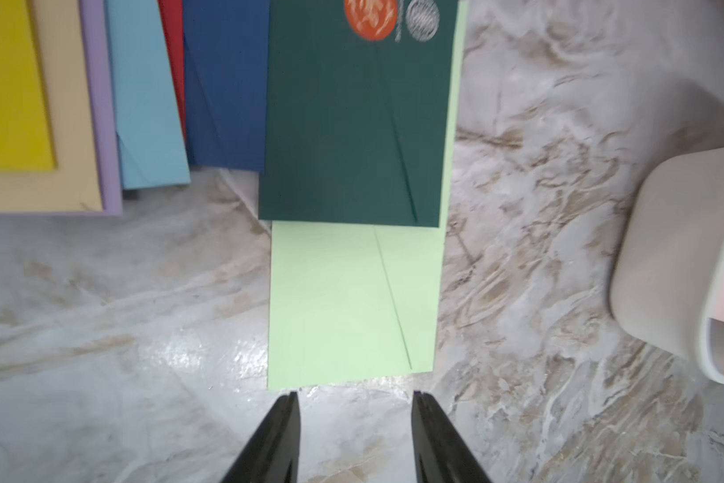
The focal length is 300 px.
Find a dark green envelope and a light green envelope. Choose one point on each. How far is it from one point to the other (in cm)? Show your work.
Dark green envelope: pixel (358, 94), depth ~ 16.6 cm
Light green envelope: pixel (355, 277), depth ~ 18.2 cm
Offset in the image plane ~ 9.8 cm
Depth offset = 18.2 - 16.6 = 1.6 cm
Total distance = sqrt(offset in the image plane**2 + depth offset**2) = sqrt(9.8**2 + 1.6**2) = 9.9 cm
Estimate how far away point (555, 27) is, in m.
0.20
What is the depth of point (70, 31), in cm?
11.8
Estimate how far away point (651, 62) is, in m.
0.24
